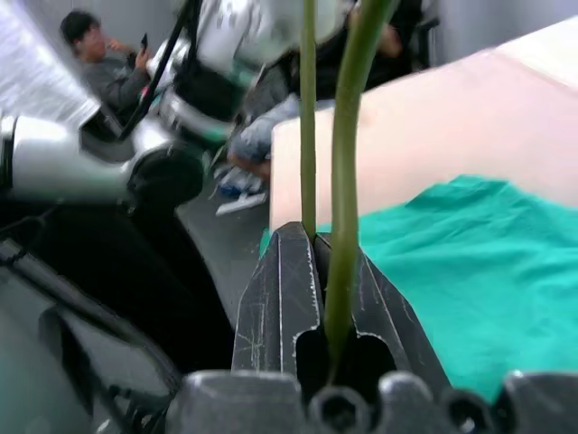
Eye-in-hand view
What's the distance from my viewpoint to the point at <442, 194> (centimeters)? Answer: 34.7 centimeters.
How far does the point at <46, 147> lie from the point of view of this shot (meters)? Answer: 0.275 meters.
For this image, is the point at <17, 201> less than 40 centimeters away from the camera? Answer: Yes.
